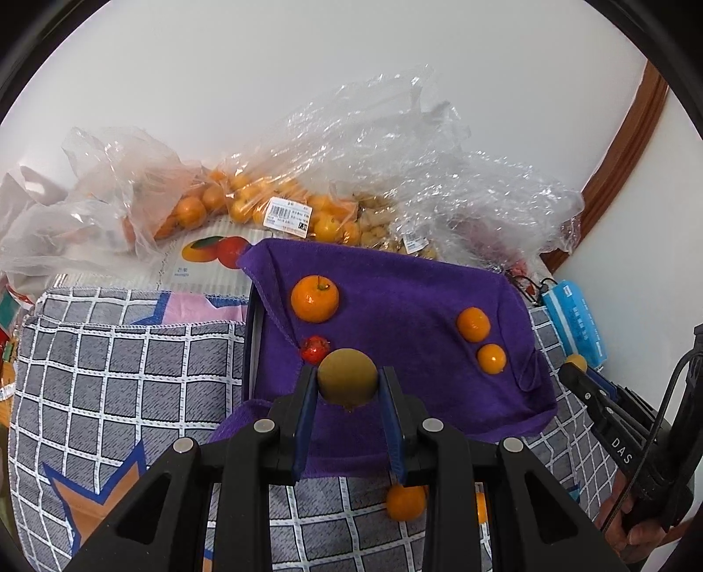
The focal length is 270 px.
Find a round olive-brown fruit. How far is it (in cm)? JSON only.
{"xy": [347, 383], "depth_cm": 11.2}
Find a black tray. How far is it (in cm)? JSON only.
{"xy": [251, 343], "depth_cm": 20.5}
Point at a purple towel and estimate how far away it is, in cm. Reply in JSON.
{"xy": [409, 308], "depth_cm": 29.5}
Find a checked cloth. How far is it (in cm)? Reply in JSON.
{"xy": [132, 374], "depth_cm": 17.2}
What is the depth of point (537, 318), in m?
0.352
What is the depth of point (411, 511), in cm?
15.6
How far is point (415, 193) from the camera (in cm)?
30.5
